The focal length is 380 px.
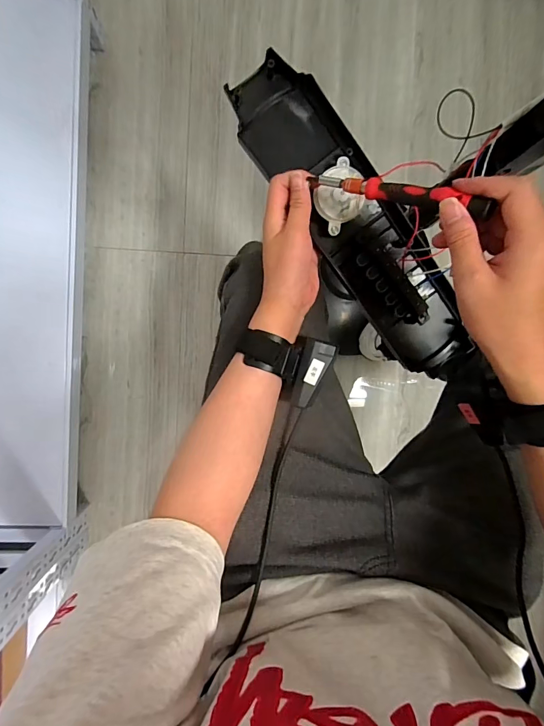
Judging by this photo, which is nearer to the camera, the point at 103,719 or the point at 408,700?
the point at 103,719

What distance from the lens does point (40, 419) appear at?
31.72 inches

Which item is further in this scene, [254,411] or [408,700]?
[254,411]

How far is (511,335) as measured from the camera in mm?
268

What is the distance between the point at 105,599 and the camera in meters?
0.259

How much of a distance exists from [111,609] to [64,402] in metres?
0.645

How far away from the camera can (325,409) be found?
1.427ft

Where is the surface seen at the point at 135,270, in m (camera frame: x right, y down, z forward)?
(-0.335, -0.226, 0.944)

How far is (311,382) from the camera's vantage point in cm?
37.3

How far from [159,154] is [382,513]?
37.10 inches

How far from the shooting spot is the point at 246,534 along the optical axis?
387 mm

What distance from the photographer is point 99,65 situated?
3.092 ft

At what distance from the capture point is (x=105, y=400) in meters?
0.936

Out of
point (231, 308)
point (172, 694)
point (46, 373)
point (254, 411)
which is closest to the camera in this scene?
point (172, 694)

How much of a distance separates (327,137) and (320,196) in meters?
0.072

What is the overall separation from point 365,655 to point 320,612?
0.195 ft

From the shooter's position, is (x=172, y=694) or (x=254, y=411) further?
(x=254, y=411)

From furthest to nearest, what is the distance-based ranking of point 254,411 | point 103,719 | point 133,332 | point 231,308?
point 133,332
point 231,308
point 254,411
point 103,719

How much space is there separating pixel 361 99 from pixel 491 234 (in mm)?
893

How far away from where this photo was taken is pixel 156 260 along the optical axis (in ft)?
3.127

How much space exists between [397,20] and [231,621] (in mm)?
1323

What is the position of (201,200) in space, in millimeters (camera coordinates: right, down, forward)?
(-175, -401, 953)

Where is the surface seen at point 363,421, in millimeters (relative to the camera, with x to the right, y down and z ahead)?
(233, 148, 976)
